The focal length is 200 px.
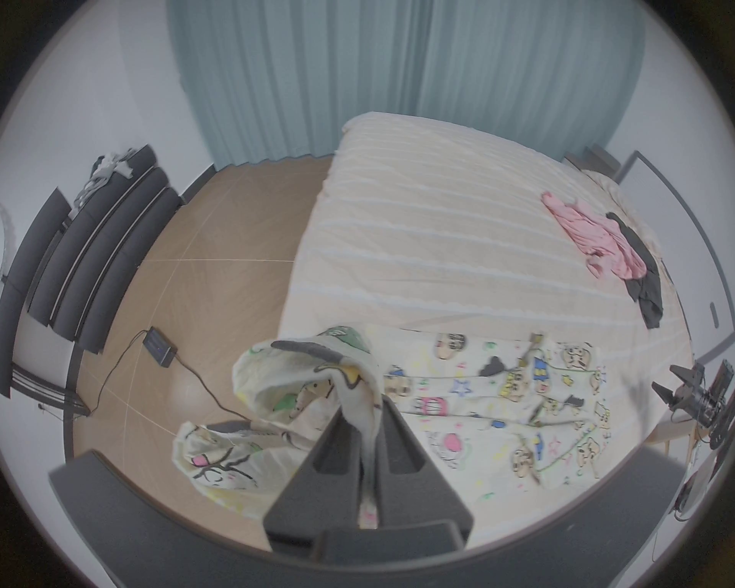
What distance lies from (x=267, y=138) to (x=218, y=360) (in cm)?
159.9

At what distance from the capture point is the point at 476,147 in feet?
2.041

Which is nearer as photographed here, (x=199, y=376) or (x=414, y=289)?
(x=414, y=289)

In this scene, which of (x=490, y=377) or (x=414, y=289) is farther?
(x=414, y=289)

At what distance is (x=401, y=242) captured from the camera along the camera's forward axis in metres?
0.339

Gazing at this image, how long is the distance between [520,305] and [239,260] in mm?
1055

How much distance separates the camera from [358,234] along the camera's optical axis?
34.8 centimetres

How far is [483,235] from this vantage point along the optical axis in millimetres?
358

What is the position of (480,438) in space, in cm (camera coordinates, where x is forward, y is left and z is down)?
(17.8, -13.1, 16.5)

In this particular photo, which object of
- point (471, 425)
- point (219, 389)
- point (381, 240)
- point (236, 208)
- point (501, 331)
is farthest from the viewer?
point (236, 208)

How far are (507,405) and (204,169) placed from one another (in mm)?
2195

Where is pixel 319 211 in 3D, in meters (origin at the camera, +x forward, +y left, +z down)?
(0.408, 0.101, -0.180)

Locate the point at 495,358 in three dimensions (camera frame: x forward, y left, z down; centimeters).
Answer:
(23.6, -17.8, 8.8)

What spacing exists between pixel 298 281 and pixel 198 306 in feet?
2.531

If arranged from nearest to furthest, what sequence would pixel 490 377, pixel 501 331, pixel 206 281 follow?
pixel 490 377 < pixel 501 331 < pixel 206 281

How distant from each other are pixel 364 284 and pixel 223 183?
1.705 meters

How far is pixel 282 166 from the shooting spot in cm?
133.1

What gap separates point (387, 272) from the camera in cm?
30.7

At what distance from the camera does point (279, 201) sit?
3.568ft

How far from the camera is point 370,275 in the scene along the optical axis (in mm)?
305

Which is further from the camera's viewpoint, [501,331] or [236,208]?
[236,208]

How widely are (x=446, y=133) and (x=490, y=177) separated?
1.272ft

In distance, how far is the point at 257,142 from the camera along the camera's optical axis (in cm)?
123.0
